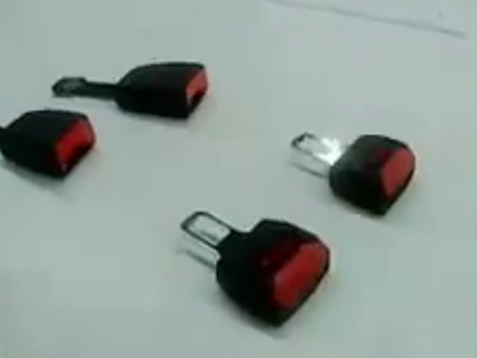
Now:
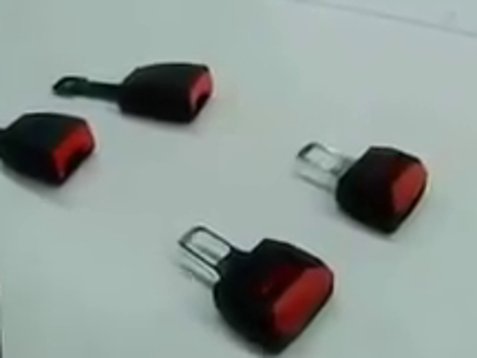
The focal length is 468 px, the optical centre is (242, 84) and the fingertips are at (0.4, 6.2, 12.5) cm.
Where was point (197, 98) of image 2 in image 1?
[193, 95]
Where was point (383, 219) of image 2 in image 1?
[375, 202]
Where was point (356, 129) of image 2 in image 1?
[349, 123]
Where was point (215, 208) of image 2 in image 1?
[214, 195]
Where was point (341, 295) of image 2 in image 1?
[337, 270]
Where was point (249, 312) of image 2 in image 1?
[249, 287]
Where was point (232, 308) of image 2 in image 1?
[234, 284]
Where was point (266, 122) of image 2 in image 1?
[260, 117]
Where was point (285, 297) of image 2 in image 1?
[284, 272]
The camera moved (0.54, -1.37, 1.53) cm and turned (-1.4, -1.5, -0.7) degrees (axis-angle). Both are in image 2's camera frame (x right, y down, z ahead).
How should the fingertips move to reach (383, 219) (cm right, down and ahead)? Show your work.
Same point in image 1: (375, 202)
Lens distortion: too large to triangulate
Depth by eye ≈ 26.5 cm
Right of the camera ≈ 8.5 cm
Down from the camera ≈ 8.2 cm
From the fingertips = (right, down, depth) - fingertips = (8.5, 8.2, 26.5) - (0.4, 6.2, 12.5) = (8.1, 2.0, 14.0) cm
Is that point where the fingertips would close? no
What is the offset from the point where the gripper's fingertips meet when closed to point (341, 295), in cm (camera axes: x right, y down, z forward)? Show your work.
Same point in image 1: (337, 270)
Lens distortion: too large to triangulate
Depth by eye ≈ 23.2 cm
Right of the camera ≈ 5.4 cm
Down from the camera ≈ 11.5 cm
From the fingertips = (right, down, depth) - fingertips = (5.4, 11.5, 23.2) - (0.4, 6.2, 12.5) = (5.0, 5.3, 10.7) cm
Is that point where the fingertips would close? no
